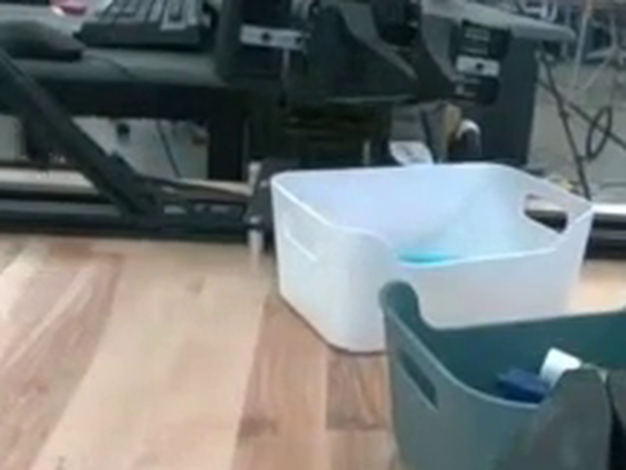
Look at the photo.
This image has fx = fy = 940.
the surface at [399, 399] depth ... 441 millimetres
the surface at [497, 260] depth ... 581 millimetres
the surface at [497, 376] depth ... 492 millimetres
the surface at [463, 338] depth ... 486 millimetres
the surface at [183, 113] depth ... 1128 millimetres
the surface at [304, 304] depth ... 617 millimetres
